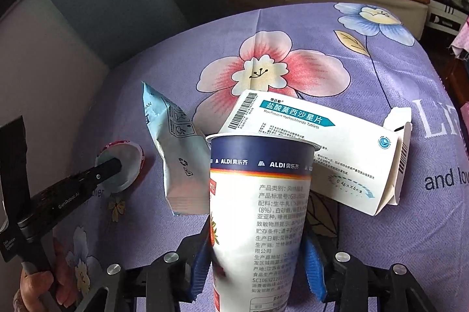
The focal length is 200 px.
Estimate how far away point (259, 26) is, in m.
0.227
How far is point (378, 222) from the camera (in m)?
0.117
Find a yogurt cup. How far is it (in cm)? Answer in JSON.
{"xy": [260, 220], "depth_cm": 7.7}
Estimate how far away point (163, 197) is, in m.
0.176
